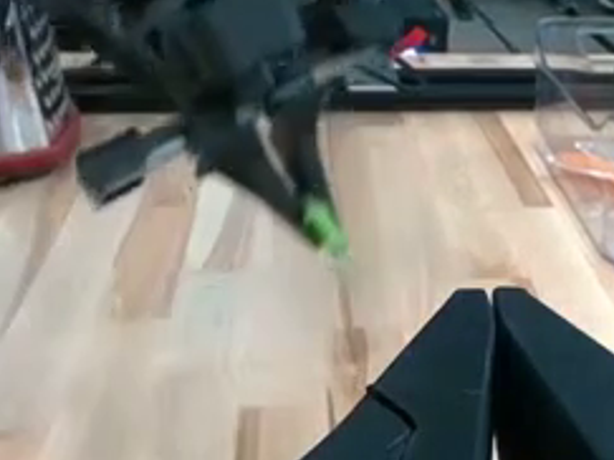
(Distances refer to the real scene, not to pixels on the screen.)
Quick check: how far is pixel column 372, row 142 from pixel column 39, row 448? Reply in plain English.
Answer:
The real-world distance between pixel column 372, row 142 and pixel column 39, row 448 is approximately 398 mm.
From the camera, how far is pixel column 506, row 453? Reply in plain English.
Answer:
The depth of pixel column 506, row 453 is 91 mm.
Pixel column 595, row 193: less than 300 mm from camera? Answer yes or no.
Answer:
no
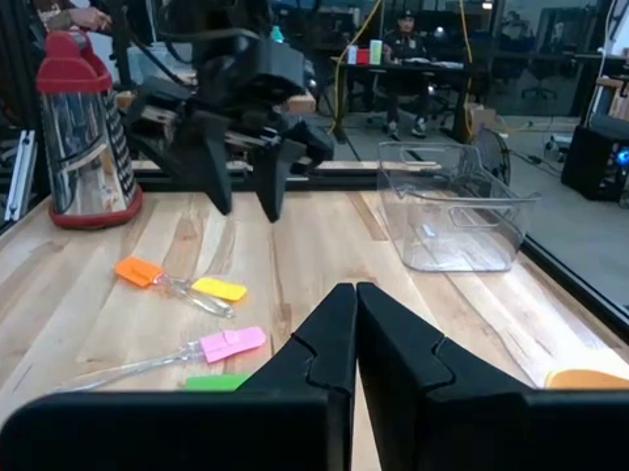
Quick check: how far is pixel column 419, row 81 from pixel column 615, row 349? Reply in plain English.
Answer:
The real-world distance between pixel column 419, row 81 and pixel column 615, row 349 is approximately 3849 mm.
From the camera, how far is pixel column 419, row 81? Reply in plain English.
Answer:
The depth of pixel column 419, row 81 is 3890 mm.
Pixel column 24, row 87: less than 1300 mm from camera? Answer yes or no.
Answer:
yes
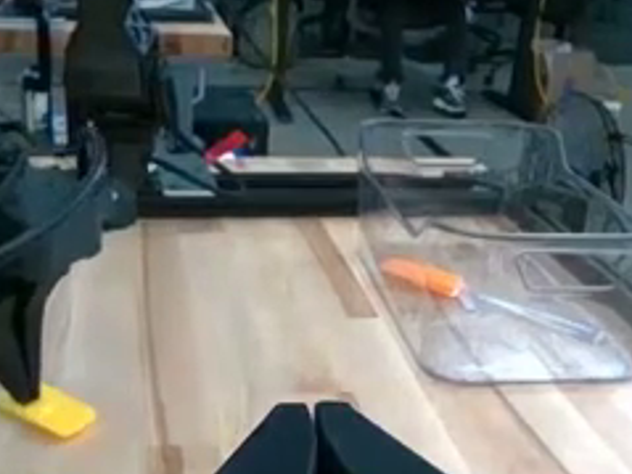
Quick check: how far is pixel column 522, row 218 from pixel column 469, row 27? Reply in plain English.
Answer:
The real-world distance between pixel column 522, row 218 and pixel column 469, row 27 is approximately 3511 mm.
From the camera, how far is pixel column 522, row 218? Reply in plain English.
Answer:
The depth of pixel column 522, row 218 is 826 mm.
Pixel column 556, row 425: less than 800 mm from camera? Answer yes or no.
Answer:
yes
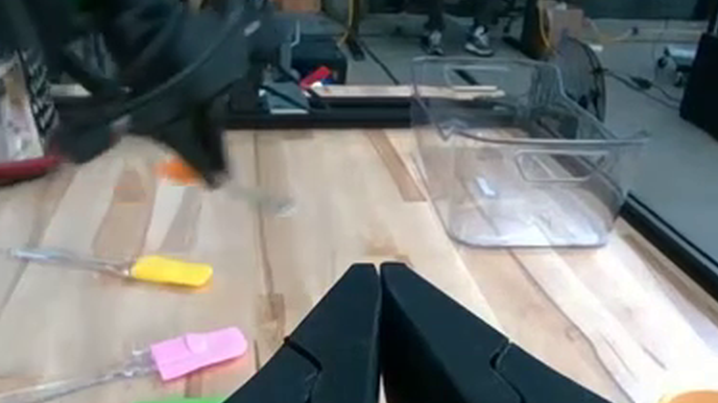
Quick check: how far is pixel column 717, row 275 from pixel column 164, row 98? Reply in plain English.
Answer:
The real-world distance between pixel column 717, row 275 and pixel column 164, row 98 is approximately 442 mm.
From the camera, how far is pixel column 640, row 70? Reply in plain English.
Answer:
The depth of pixel column 640, row 70 is 4078 mm.
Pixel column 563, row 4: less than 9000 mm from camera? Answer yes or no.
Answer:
yes
